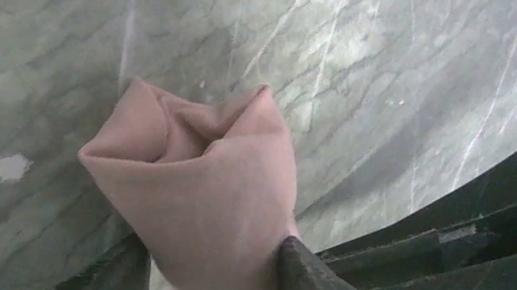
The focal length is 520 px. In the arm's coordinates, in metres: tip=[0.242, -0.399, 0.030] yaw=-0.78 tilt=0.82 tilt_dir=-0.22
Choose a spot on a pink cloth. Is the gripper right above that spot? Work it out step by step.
Pink cloth: pixel (190, 161)
Spot straight below the gripper: (211, 242)
Offset right in the image: about -0.016 m
Offset up in the image: about 0.035 m
Image right, in the arm's axes = (cos(yaw), sin(yaw)) = (cos(-0.78), sin(-0.78)) = (0.711, -0.703)
Image up, in the arm's axes = (-sin(yaw), cos(yaw)) = (0.703, 0.711)
Move = offset right * image right + offset up * image up = -0.016 * (0.711, -0.703) + 0.035 * (0.703, 0.711) = (0.013, 0.036) m
Goal = tip + move = (0.242, -0.399) + (0.013, 0.036) = (0.255, -0.363) m
Length of the move = sqrt(0.013^2 + 0.036^2) = 0.038 m
Lined up (within 0.02 m)? 0.038 >= 0.02, so no
